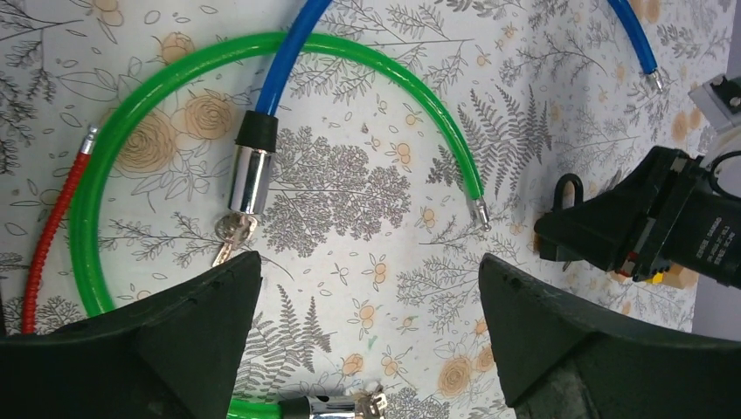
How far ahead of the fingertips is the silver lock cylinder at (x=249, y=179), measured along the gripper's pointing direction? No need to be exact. 8 cm
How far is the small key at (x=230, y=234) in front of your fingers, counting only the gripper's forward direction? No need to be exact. 6 cm
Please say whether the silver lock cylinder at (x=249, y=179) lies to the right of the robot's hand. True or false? false
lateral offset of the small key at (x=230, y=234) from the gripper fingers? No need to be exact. left 9 cm
